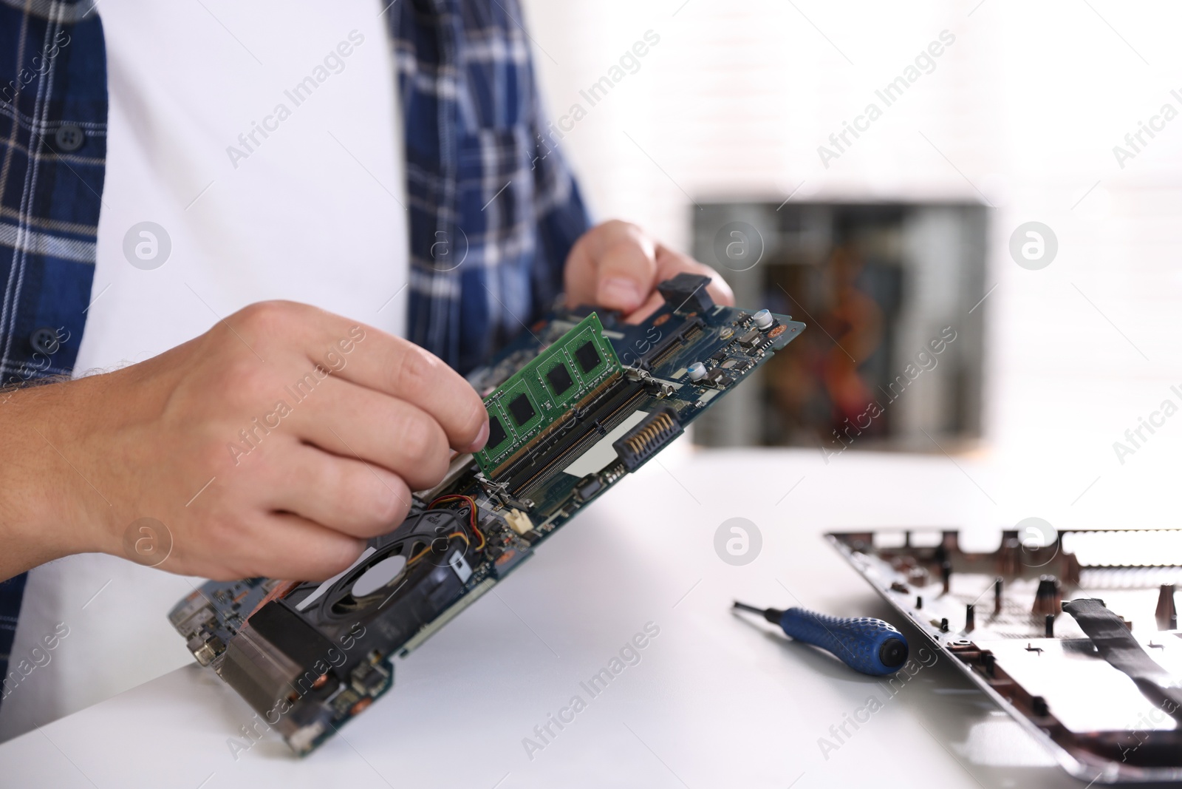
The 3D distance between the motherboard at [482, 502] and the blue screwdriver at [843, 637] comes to 4.7 in.
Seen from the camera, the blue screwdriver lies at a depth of 12.2 in.
